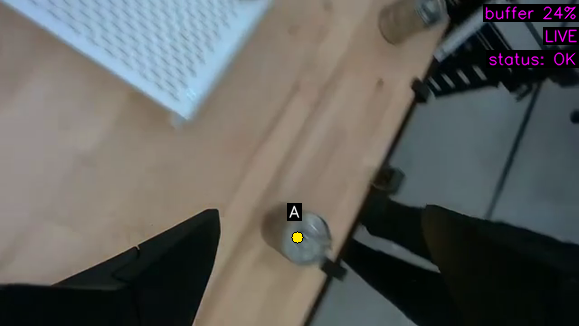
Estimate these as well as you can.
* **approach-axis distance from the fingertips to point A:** 0.246m
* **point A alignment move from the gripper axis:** left by 0.004m / down by 0.173m
